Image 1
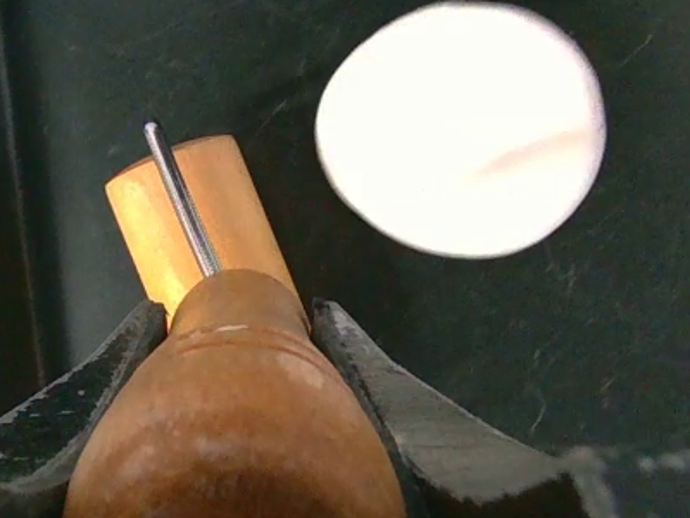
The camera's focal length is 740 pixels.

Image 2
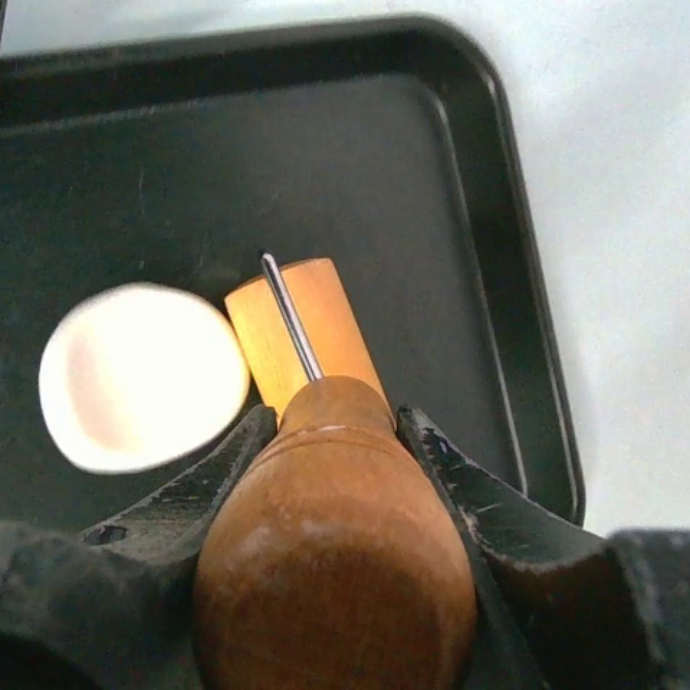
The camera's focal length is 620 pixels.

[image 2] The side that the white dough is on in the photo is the left.
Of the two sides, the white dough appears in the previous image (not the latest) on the right.
